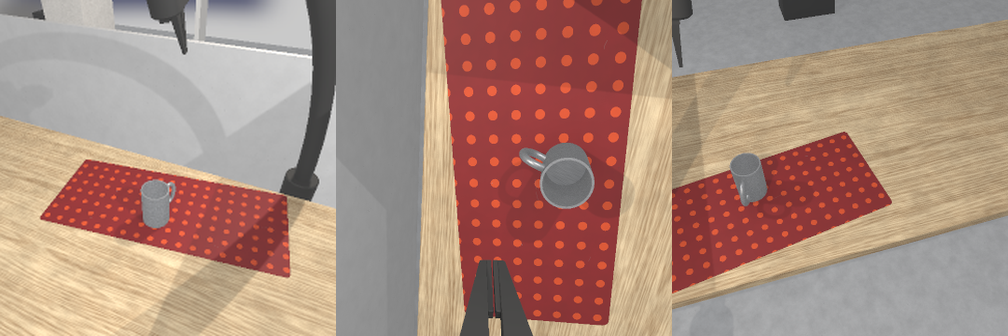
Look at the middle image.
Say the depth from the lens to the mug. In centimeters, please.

The mug sits 54.8 centimeters from the camera.

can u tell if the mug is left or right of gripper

To line up with the mug, the gripper must shift right.

